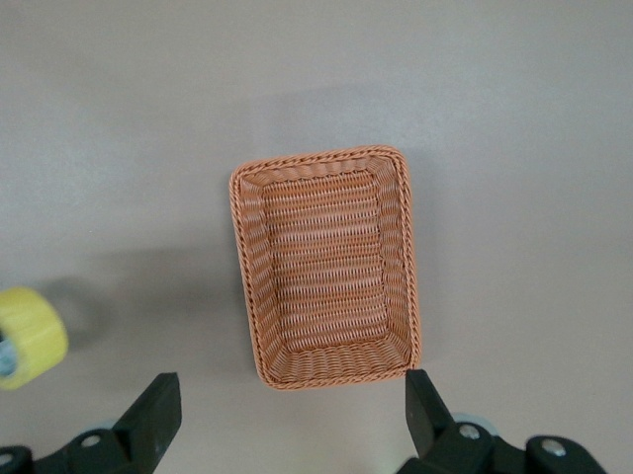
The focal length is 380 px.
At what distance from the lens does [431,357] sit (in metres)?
0.626

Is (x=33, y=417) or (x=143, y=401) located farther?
(x=33, y=417)

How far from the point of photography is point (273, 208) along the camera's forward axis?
0.585 m

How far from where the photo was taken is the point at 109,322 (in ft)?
2.045

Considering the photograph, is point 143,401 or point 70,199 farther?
point 70,199

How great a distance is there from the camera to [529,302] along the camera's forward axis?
607 mm

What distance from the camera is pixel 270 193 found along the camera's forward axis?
1.905 ft

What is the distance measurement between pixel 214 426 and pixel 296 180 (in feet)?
1.447

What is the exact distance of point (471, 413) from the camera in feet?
2.105

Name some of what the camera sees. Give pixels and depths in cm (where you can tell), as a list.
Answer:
- basket (321,157): 51.6 cm
- tape (30,337)

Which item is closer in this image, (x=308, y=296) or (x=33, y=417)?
(x=308, y=296)

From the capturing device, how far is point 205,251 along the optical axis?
601 millimetres

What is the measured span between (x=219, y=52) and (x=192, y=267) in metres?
0.324

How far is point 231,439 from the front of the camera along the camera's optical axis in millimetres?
655

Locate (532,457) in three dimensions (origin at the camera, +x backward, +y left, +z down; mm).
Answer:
(-95, -54, 55)

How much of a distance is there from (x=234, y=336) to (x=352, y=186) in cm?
30.7

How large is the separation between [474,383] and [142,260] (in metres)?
0.577

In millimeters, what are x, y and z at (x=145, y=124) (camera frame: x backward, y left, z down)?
(-569, 259, -170)
